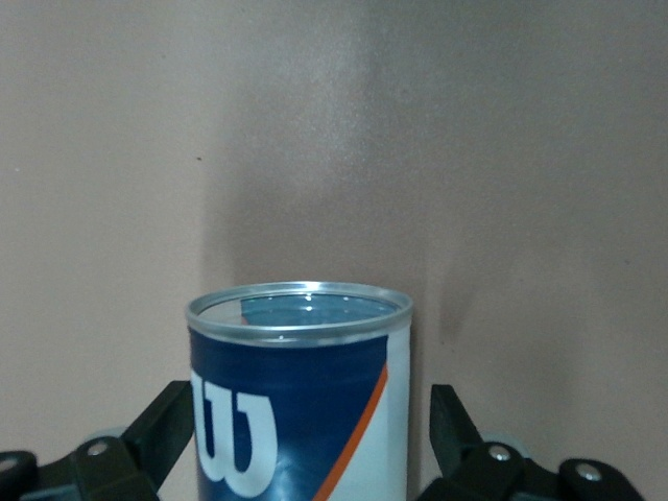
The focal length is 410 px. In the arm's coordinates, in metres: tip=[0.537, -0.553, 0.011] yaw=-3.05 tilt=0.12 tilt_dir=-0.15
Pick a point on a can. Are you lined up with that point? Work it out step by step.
Can: pixel (301, 403)
Going straight down, the gripper lands at: (311, 407)
Offset right in the picture ≈ 0.008 m (as if seen from straight overhead; perspective puts the point's pixel left of the landing spot)
Offset up in the picture ≈ 0.025 m
Picture right, in the arm's axes = (cos(yaw), sin(yaw)) = (cos(-3.05), sin(-3.05)) = (-0.996, -0.091)
Picture up, in the arm's axes = (-sin(yaw), cos(yaw)) = (0.091, -0.996)
Move = offset right · picture right + offset up · picture up = 0.008 · (-0.996, -0.091) + 0.025 · (0.091, -0.996) = (-0.006, -0.026) m
New position = tip + move = (0.537, -0.553) + (-0.006, -0.026) = (0.531, -0.579) m
Length of the move = √((-0.006)² + (-0.026)²) = 0.027 m
Lined up (within 0.02 m)? 0.027 ≥ 0.02, so no
